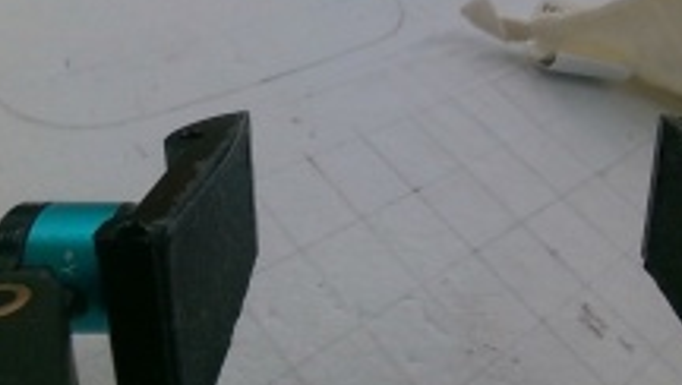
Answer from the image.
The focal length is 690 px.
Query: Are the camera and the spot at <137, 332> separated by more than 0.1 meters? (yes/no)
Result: No.
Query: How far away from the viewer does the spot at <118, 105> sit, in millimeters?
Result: 189 millimeters.
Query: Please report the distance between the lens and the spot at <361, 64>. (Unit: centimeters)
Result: 22.5 centimeters.
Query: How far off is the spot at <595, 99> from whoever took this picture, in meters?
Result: 0.243 meters.
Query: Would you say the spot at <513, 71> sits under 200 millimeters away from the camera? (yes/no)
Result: No.
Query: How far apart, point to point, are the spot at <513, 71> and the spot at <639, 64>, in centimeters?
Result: 4.4 centimeters.
